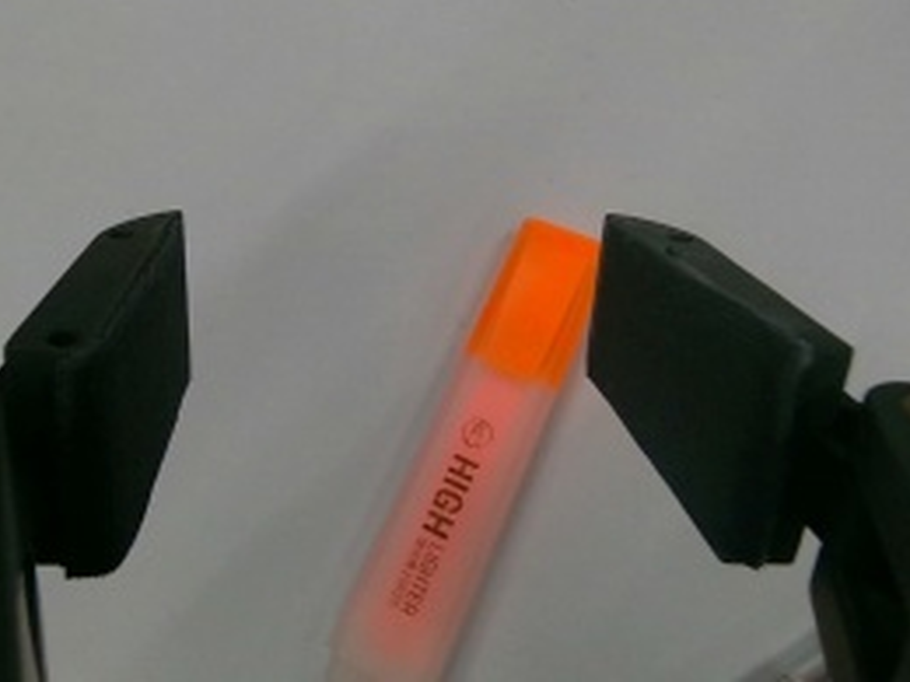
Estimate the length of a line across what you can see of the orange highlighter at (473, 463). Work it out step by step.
Real size ~ 2.3 cm
Edges: (426, 442), (519, 484)
Size in pixels = sqrt((519 - 426)**2 + (484 - 442)**2) = 102 px
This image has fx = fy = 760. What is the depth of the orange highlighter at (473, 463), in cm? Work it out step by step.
Depth = focal length * real size / size in pixels = 760 * 2.3 / 102 = 17.1 cm
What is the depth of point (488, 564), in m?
0.181
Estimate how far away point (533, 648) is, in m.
0.173
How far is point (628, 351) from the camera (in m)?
0.101
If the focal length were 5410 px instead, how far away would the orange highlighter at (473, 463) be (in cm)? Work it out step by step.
Depth = focal length * real size / size in pixels = 5410 * 2.3 / 102 = 122.0 cm
